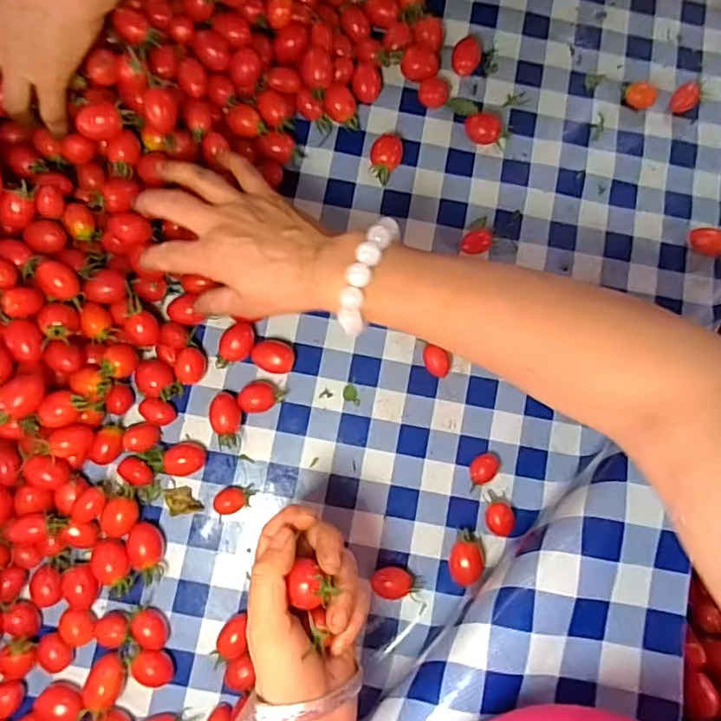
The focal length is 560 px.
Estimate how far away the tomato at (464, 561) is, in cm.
42.5
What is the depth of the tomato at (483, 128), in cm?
48.3
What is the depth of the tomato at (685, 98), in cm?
49.8
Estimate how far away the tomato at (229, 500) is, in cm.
42.7
